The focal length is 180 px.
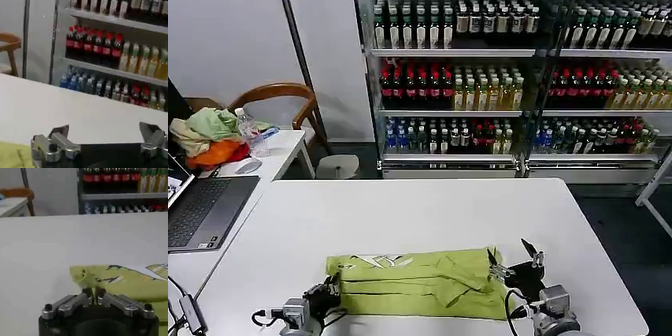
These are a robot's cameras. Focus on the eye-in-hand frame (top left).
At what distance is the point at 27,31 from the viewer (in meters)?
2.07

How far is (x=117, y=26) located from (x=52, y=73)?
702mm

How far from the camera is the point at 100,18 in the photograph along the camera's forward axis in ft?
4.19

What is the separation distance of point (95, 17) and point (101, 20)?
0.05 metres

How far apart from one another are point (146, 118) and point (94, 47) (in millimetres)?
898

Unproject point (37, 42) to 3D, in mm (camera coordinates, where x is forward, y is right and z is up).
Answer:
(2078, -519, 463)

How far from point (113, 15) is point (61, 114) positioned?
1.00 m

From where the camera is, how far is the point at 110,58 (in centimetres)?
134.3

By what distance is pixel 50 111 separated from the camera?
501 millimetres

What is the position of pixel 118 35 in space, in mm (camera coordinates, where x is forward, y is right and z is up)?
(1397, 278, 380)

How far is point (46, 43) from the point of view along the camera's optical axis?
2.05m

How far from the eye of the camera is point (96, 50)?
133.5cm

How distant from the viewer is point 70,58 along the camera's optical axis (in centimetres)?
141.6

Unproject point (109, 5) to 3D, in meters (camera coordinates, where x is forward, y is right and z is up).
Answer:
(1.260, 0.184, 0.556)

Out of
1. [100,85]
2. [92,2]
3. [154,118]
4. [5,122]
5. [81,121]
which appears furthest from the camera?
[100,85]

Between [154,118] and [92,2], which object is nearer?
[154,118]

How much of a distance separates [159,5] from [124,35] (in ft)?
1.44

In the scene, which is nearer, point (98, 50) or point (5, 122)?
point (5, 122)

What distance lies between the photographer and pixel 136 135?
17.49 inches

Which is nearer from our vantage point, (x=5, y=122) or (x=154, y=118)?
(x=5, y=122)

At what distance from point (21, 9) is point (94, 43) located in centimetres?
113.4

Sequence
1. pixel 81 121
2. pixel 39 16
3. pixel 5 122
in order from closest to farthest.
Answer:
1. pixel 5 122
2. pixel 81 121
3. pixel 39 16

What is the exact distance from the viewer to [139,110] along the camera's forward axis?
58.4 centimetres
